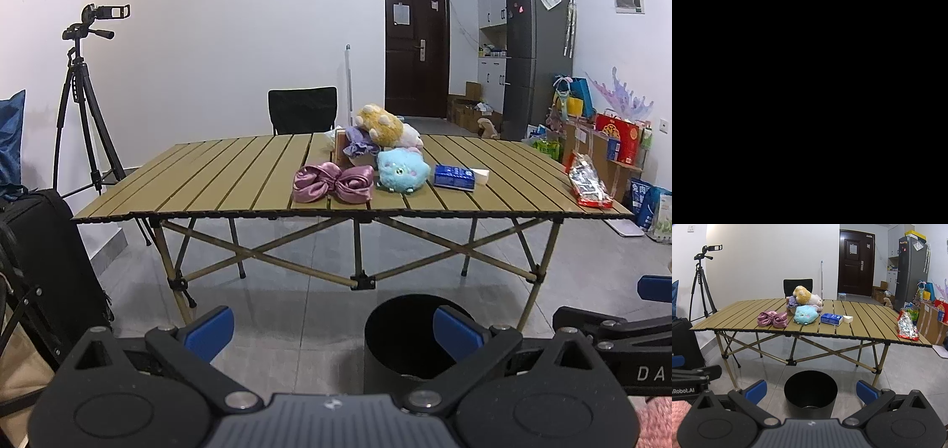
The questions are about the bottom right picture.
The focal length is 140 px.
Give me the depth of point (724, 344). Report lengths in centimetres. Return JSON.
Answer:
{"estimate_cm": 136.0}
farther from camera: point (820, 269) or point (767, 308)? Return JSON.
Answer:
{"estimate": "point (820, 269)"}
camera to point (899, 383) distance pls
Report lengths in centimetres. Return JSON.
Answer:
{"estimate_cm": 84.8}
